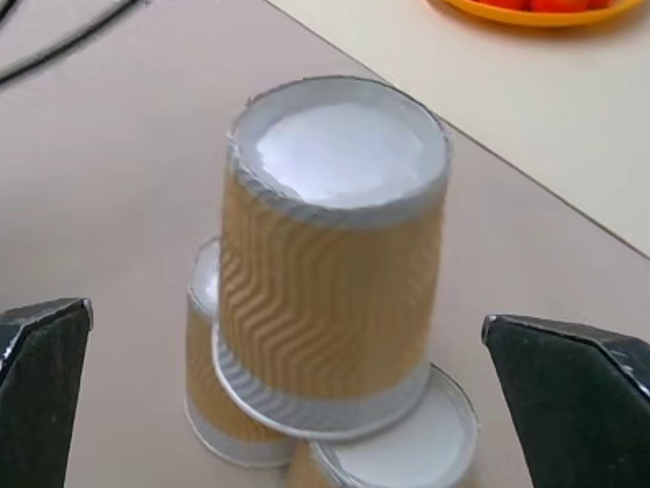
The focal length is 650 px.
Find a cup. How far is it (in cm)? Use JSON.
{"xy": [339, 159], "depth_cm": 15.9}
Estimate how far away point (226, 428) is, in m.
0.26
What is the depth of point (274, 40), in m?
0.52
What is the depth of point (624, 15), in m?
0.53
